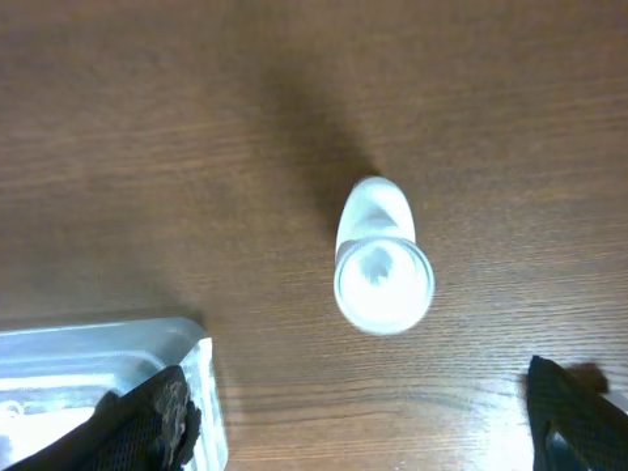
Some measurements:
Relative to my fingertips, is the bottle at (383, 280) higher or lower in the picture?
The bottle at (383, 280) is higher in the picture.
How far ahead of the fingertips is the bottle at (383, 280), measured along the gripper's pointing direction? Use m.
Something like 0.043 m.
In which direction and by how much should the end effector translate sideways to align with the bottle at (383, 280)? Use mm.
Something like 13 mm right.
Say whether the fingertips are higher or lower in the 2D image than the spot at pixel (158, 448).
The fingertips are higher in the 2D image.
